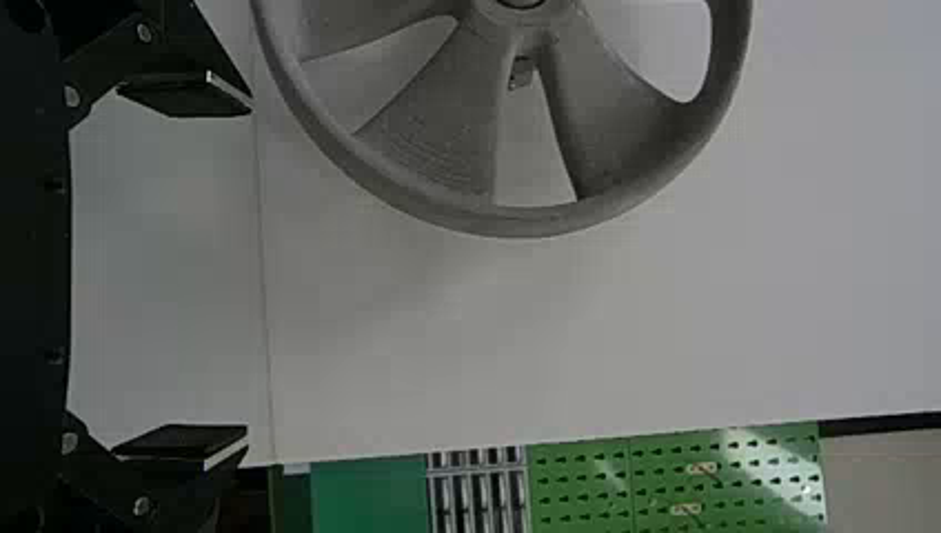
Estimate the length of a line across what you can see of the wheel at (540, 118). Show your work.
Actual size ≈ 23.2 cm
Edge pixels: (298, 118), (720, 118)
Size in the image = 720 − 298 = 422 px
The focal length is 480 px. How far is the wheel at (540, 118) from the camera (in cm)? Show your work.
Depth = focal length × actual size / size in the image = 480 × 23.2 / 422 = 26.4 cm
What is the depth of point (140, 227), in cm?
36.4
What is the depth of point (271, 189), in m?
0.36
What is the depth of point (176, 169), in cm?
36.6
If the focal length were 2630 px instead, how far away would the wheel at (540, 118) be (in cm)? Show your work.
Depth = focal length × actual size / size in the image = 2630 × 23.2 / 422 = 144.6 cm
